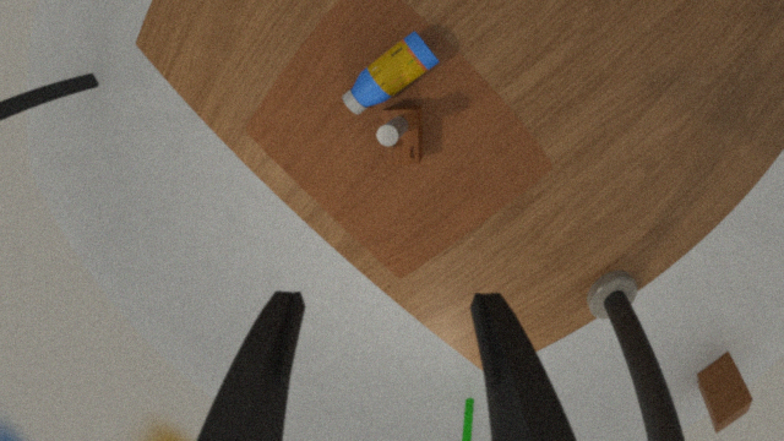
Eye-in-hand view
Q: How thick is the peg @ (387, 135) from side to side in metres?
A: 0.020
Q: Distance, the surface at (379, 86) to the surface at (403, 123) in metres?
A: 0.049
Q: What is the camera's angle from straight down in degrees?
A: 30
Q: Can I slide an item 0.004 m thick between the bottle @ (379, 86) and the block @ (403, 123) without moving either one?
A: Yes
